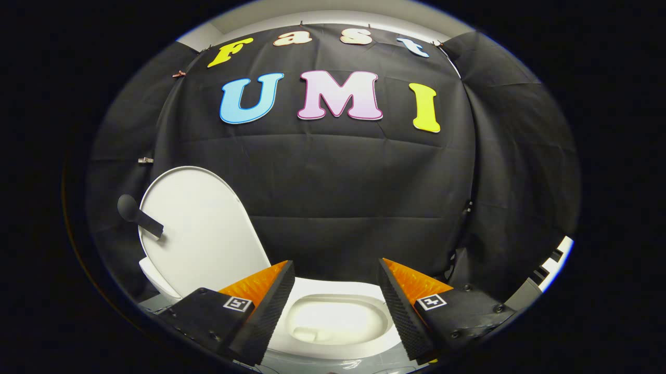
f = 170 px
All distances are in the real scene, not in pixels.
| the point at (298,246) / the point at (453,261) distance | 37.7 inches |
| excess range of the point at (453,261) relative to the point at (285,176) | 6.6 inches |
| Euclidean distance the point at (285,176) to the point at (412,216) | 23.4 inches |
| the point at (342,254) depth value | 28.6 inches |
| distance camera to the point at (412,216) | 28.7 inches |
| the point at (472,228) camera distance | 28.5 inches |
